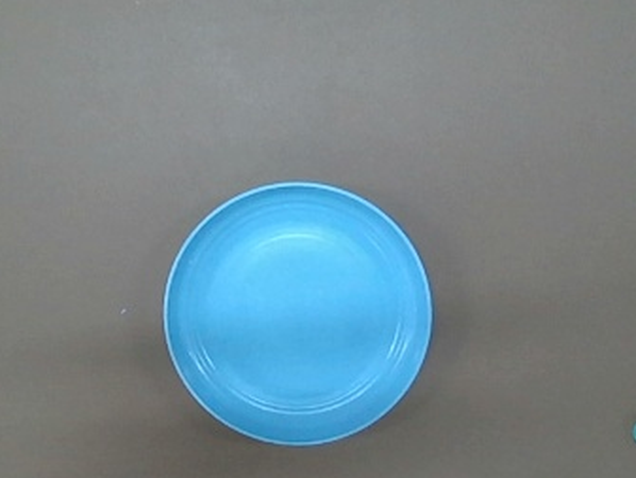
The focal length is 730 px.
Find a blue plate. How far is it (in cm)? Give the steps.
Location: (299, 291)
Opposite edges: (165, 314), (431, 314)
Apparent size = 431 - 165 = 266 px
Physical size ~ 19.7 cm
Depth = focal length * physical size / apparent size = 730 * 19.7 / 266 = 54.1 cm
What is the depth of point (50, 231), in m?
0.558
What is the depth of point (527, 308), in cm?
56.0
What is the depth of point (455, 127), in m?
0.543
